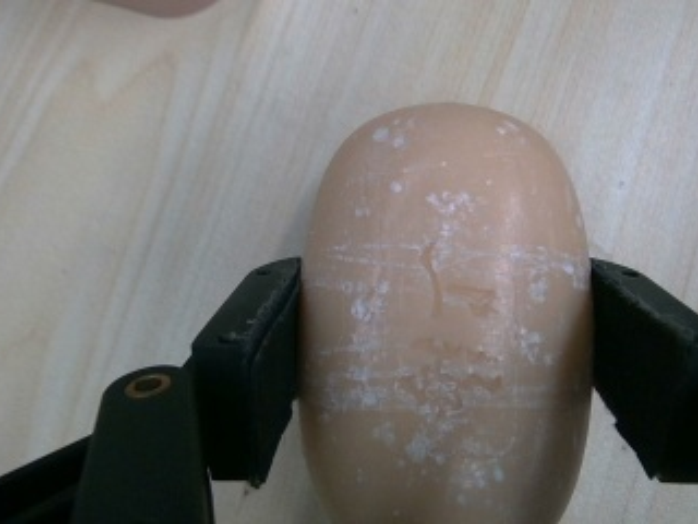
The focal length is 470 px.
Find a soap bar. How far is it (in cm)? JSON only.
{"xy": [446, 306], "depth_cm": 7.4}
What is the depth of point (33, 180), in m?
0.127
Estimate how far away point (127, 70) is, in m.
0.129
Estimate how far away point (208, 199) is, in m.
0.126
